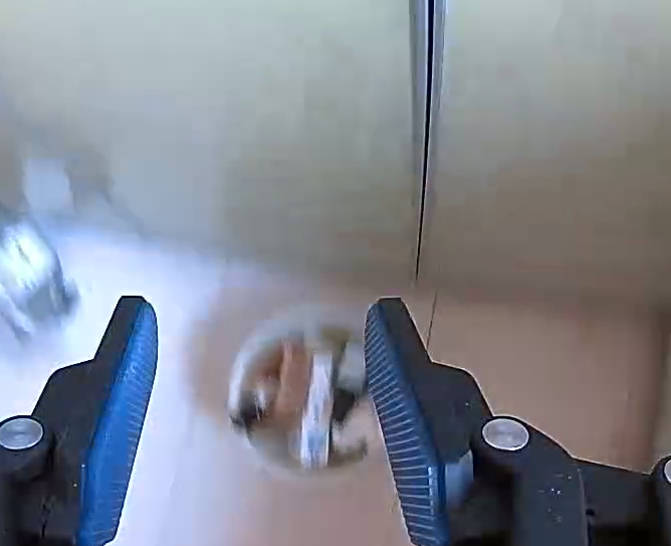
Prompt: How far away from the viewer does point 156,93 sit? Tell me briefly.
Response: It's roughly 307 mm from the lens.

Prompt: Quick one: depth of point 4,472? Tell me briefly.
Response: Its depth is about 67 mm.

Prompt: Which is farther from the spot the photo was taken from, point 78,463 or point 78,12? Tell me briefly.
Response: Point 78,12 is the farther one.

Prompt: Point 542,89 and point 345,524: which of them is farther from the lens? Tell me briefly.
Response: Point 345,524, by depth.

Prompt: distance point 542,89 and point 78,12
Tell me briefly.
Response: Roughly 199 mm.

